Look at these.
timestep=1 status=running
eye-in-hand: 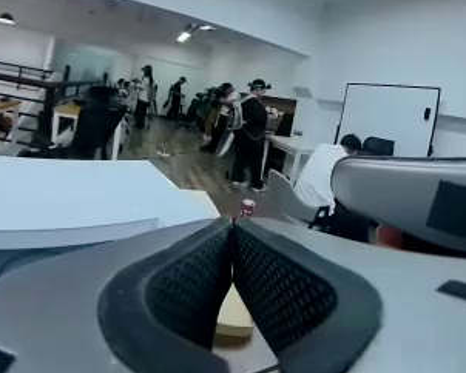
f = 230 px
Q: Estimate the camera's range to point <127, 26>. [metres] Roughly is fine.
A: around 3.5m
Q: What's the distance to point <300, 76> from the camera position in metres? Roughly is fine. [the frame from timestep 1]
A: around 3.4m
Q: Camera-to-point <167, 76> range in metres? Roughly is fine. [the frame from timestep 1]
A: around 4.3m
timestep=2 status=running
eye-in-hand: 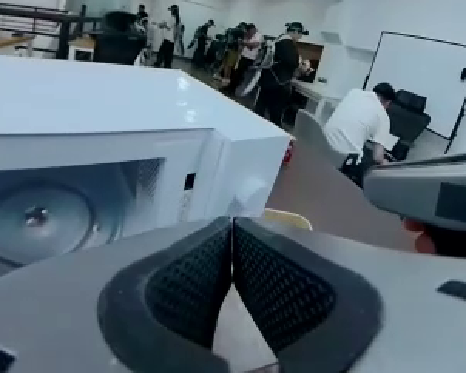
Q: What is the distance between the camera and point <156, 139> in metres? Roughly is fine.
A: around 0.2m
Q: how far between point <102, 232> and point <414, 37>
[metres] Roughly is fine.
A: around 3.1m
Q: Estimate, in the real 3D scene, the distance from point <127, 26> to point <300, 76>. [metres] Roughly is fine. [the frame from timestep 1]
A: around 3.5m
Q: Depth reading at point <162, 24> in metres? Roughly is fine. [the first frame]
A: around 3.8m
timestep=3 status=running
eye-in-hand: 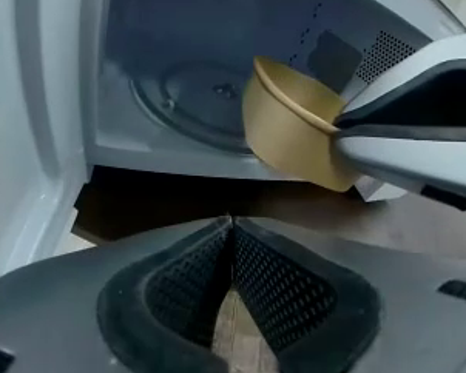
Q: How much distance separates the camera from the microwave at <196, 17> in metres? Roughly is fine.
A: around 0.3m
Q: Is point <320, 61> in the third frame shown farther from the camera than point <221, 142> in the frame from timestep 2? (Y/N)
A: Y
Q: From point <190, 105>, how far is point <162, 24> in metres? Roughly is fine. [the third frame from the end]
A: around 1.9m
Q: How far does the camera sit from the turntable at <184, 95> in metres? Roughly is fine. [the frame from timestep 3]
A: around 0.3m
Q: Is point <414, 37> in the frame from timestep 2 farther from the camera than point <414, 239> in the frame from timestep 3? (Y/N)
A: Y
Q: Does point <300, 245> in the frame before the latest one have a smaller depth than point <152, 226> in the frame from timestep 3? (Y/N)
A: Y
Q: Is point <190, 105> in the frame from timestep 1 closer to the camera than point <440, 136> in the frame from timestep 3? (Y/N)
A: N
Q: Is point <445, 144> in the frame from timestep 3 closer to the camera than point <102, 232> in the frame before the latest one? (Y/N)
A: Y
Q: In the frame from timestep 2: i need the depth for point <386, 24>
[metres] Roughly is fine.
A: around 2.0m
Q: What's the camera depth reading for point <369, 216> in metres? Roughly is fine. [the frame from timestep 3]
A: around 0.3m
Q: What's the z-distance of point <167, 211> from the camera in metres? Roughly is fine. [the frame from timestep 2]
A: around 0.3m
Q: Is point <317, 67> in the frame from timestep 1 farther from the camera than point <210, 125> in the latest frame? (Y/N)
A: Y
